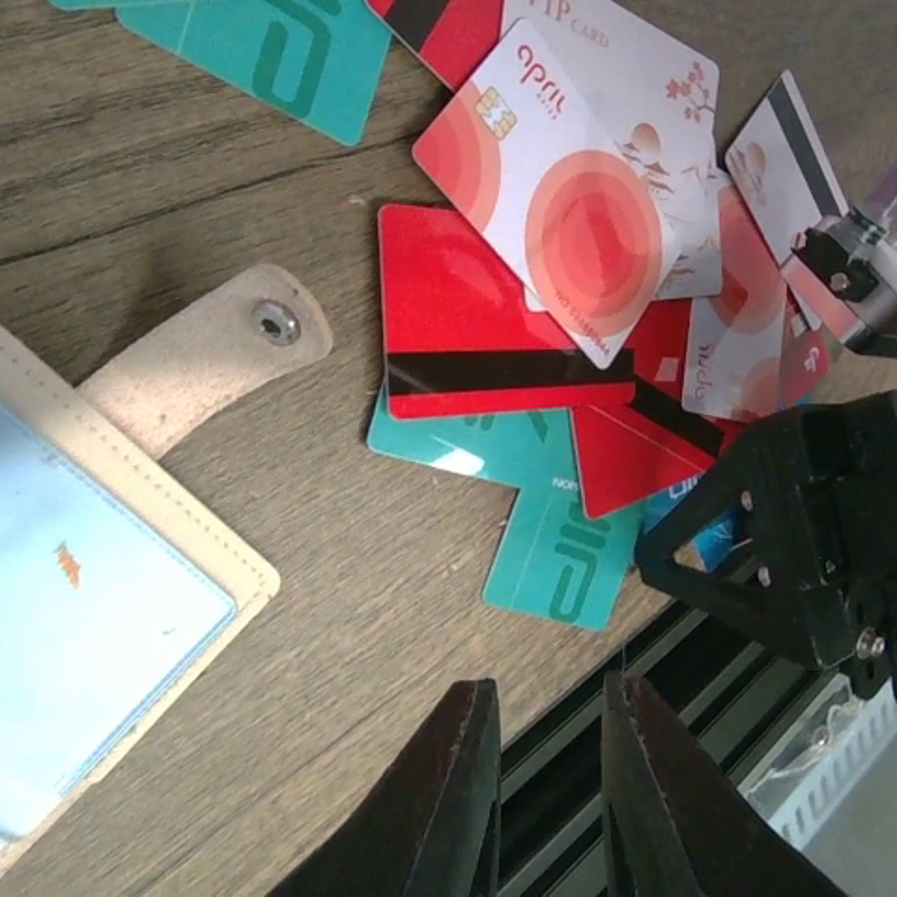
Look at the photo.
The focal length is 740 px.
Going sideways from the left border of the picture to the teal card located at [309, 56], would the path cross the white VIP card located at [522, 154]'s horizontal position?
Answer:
no
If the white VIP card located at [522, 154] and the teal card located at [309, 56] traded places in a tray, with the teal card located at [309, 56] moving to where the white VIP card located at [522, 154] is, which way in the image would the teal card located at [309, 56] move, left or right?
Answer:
right
